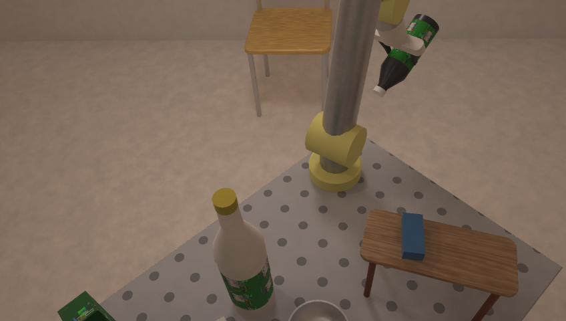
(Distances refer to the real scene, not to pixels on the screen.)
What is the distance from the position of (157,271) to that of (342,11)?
0.57 meters

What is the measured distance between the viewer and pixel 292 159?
2169 mm

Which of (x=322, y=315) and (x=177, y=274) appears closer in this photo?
(x=322, y=315)

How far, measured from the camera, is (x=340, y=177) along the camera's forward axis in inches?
33.52

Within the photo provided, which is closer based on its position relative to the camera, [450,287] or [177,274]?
[450,287]

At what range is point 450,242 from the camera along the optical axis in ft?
2.03

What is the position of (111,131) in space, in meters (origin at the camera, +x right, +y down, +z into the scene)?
(-1.014, -0.171, 2.416)

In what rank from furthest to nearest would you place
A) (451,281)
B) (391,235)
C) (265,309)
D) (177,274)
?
(177,274)
(265,309)
(391,235)
(451,281)

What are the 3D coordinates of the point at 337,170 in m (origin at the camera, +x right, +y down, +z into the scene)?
(0.113, 0.020, 0.851)

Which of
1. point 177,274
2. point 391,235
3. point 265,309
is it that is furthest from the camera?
point 177,274

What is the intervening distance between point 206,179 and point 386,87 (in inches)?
52.55

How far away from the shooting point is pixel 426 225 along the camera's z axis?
0.64 metres

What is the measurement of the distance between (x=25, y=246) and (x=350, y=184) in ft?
5.77

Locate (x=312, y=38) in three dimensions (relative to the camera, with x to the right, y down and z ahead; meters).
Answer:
(0.152, -0.621, 2.089)

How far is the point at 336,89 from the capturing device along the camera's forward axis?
733mm

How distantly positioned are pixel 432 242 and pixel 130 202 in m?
1.75

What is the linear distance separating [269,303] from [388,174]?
1.269 ft

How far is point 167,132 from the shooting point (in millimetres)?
2378

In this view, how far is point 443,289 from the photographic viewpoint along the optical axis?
71.5 cm

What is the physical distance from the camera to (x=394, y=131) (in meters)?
2.25

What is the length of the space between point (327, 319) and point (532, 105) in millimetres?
2171

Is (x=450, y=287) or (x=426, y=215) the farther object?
(x=426, y=215)

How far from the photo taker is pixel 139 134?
7.820 ft
